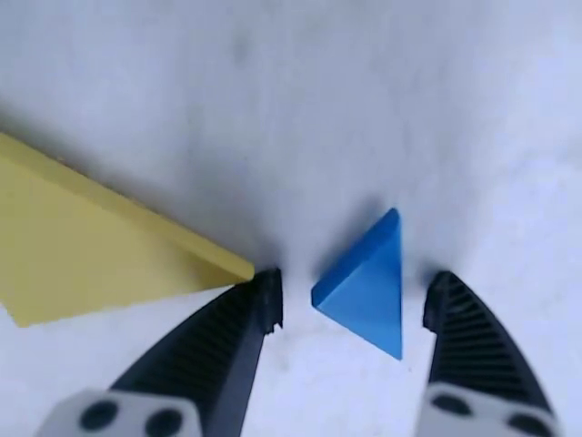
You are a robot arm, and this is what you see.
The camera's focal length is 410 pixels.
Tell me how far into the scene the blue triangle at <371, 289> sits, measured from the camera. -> 0.126 m.
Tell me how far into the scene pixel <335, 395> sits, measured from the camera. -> 0.155 m.
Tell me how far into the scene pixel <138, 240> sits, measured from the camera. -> 0.114 m.
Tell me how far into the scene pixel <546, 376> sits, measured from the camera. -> 0.151 m.
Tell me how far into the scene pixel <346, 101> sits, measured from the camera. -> 0.107 m.
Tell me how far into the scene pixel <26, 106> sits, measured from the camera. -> 0.106 m.
